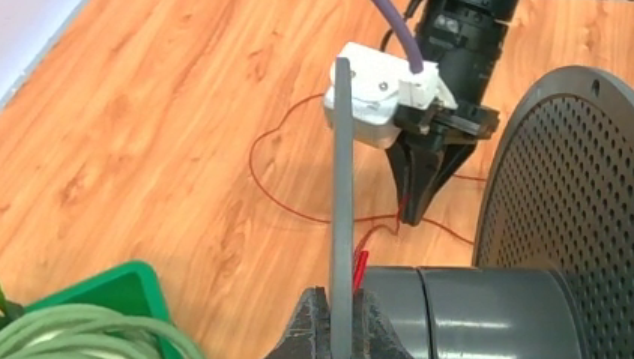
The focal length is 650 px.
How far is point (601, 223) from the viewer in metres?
0.15

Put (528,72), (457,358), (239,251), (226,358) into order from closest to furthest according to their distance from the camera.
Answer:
(457,358) < (226,358) < (239,251) < (528,72)

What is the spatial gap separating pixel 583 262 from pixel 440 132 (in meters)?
0.24

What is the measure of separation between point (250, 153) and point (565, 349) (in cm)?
51.0

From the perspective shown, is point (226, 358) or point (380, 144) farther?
point (226, 358)

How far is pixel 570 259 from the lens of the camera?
17.0cm

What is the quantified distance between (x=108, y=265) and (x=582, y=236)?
0.50 m

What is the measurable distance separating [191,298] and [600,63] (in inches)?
18.09

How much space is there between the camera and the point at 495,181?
22.8 cm

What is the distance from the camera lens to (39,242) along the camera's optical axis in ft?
2.02

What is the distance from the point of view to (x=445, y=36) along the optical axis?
40.9 centimetres

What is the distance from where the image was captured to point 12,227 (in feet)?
2.09

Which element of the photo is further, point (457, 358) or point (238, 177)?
point (238, 177)

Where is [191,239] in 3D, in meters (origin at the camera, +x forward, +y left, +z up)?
(0.590, 0.113, -0.055)

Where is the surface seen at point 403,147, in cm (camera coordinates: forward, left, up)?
(43.3, -5.8, 2.0)

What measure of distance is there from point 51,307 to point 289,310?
180 millimetres

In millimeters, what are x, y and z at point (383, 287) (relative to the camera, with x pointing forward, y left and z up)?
(176, -18, -30)

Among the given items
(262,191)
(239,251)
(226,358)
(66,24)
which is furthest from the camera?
(66,24)

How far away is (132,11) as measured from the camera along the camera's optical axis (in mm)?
845

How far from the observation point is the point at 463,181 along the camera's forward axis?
0.58m

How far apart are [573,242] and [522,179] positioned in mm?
39

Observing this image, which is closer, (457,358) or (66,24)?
(457,358)

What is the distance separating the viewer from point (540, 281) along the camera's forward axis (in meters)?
0.18
